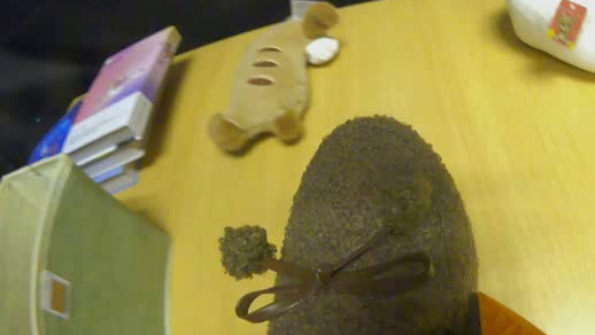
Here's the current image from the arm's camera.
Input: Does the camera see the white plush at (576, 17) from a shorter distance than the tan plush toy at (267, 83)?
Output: yes
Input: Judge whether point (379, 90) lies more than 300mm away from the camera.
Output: yes
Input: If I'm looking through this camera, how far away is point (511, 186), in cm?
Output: I'd estimate 30.2cm.
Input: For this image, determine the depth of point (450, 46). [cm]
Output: The depth is 45.1cm.
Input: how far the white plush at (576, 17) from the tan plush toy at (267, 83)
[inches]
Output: Straight line: 13.5in.
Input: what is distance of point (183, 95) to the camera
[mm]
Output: About 613mm.
